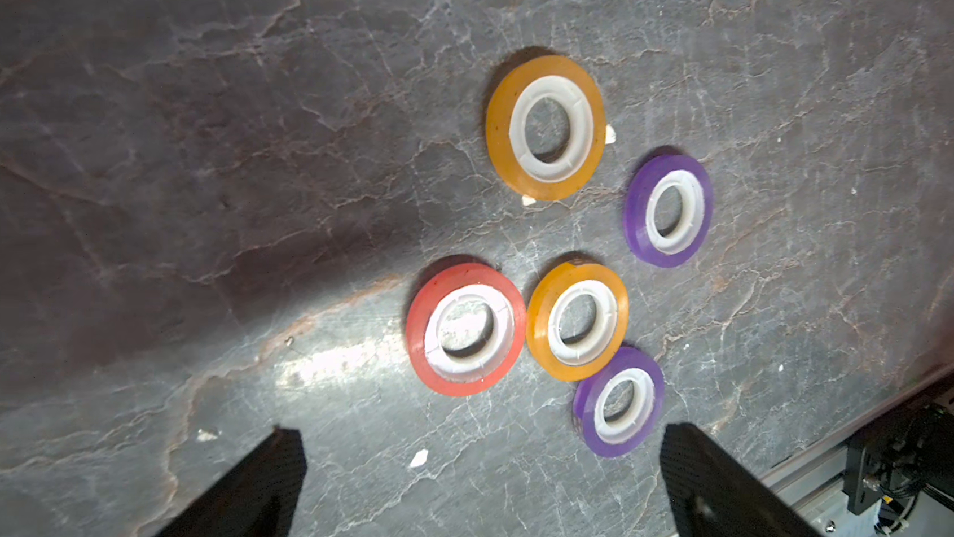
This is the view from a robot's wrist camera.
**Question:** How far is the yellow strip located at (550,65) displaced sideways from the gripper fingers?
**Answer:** 2.7 cm right.

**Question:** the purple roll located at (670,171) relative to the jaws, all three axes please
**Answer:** 9.1 cm right / 2.8 cm up / 11.4 cm forward.

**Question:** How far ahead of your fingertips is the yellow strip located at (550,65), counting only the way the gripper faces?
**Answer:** 10.0 cm.

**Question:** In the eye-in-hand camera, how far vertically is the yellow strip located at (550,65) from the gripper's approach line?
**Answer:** 7.4 cm up.

